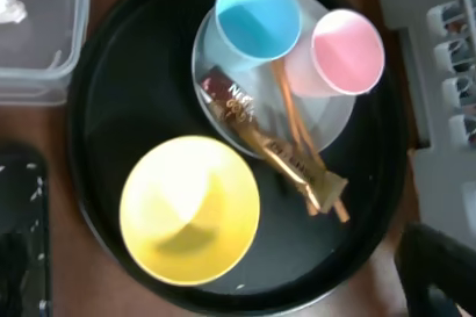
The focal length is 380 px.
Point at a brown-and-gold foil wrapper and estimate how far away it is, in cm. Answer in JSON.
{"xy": [321, 184], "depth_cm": 34.4}
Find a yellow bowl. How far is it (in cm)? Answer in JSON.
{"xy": [190, 196], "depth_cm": 35.9}
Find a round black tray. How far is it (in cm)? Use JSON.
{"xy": [135, 108], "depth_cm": 35.9}
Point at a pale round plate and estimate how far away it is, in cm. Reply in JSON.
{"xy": [325, 113], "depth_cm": 41.6}
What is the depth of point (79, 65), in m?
0.332
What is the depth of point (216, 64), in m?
0.367
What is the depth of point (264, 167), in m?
0.391
